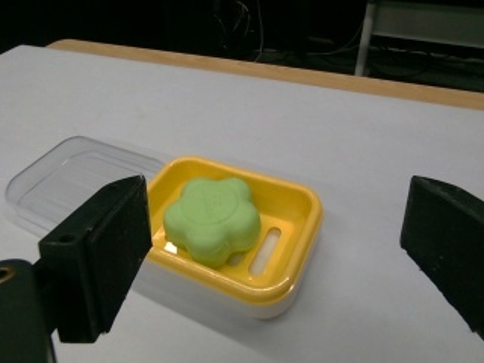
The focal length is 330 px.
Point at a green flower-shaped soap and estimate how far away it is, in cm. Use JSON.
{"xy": [210, 220], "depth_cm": 20.7}
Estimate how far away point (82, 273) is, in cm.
6.6
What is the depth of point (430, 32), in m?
1.370
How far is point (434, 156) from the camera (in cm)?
29.9
